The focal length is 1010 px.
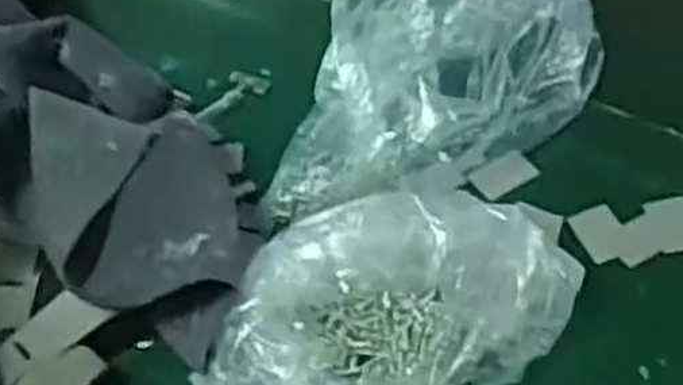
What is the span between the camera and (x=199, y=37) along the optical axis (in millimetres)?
672

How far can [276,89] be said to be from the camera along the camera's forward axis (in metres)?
0.606

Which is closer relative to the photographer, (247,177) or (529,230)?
(529,230)

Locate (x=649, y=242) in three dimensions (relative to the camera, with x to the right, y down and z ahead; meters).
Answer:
(0.152, 0.025, 0.491)

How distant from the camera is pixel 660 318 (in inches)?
18.10

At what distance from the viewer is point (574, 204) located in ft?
1.687

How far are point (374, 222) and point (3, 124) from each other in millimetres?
228

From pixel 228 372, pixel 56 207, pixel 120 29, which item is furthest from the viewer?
pixel 120 29

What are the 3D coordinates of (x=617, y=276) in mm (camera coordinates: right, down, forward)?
(133, 40, 481)

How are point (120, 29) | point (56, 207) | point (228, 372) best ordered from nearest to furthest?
point (228, 372), point (56, 207), point (120, 29)

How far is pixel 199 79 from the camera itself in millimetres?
626

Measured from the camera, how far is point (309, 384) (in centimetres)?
44.3

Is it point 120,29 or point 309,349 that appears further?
point 120,29

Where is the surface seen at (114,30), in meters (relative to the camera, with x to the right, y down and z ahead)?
(-0.148, -0.106, 0.665)

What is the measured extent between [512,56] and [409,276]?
0.128 meters

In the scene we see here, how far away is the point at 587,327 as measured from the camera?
463 mm

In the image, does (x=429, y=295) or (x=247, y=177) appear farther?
(x=247, y=177)

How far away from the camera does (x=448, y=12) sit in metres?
0.524

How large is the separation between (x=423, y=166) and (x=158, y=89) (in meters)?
0.159

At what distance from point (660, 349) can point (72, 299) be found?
0.892ft

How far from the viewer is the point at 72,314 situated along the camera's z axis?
0.480 metres

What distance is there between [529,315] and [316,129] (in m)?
0.167
